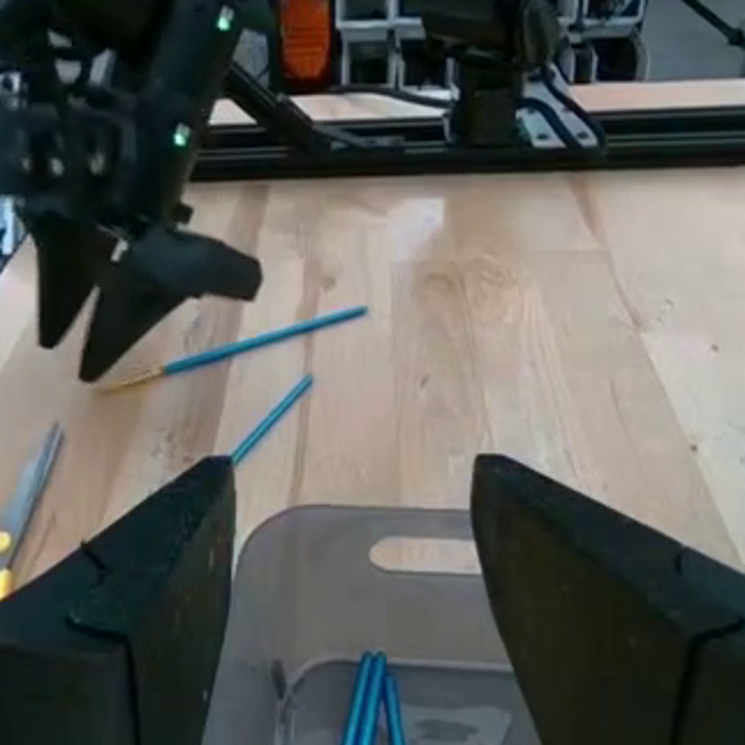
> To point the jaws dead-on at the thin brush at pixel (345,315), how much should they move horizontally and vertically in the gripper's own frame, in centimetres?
right: 3.0, then down: 8.4
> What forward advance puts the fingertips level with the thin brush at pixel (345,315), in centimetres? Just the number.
34.8
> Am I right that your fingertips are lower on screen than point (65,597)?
no
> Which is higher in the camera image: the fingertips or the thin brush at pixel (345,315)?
the thin brush at pixel (345,315)
